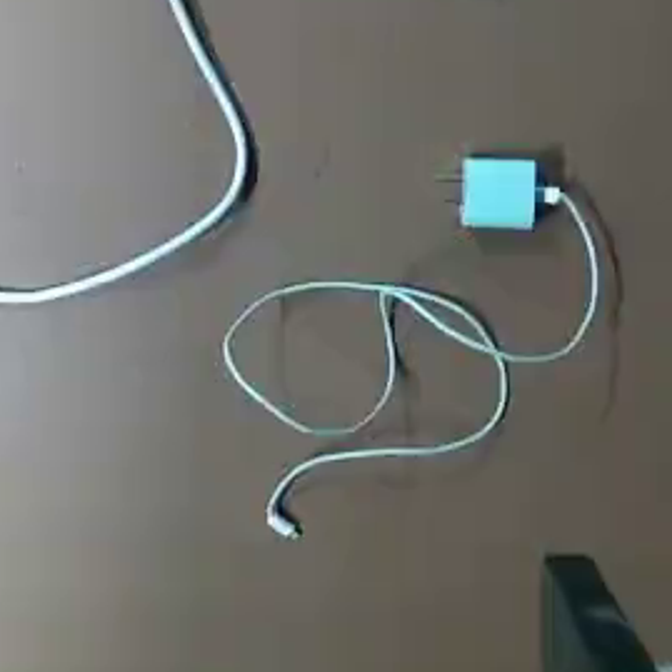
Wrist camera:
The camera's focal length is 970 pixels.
Not the length, the width: how wide is the small teal charger cube at 500,186 (inches)?
1.8 in
distance from camera to the small teal charger cube at 500,186 (inches)?
23.2 in
